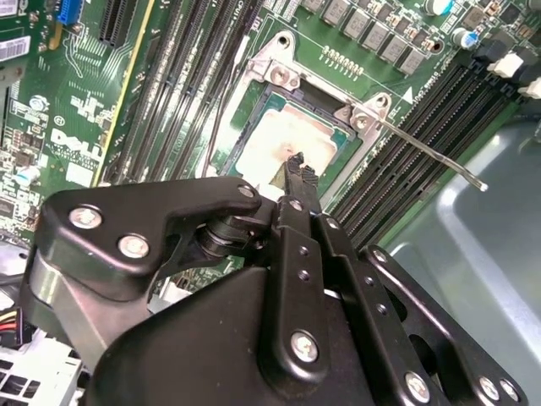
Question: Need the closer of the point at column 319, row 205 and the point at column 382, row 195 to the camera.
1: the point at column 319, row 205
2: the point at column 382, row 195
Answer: 1

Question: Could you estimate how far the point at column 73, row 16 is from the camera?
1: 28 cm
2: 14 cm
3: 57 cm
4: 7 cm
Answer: 2

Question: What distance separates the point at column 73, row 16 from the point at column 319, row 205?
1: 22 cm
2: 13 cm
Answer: 2

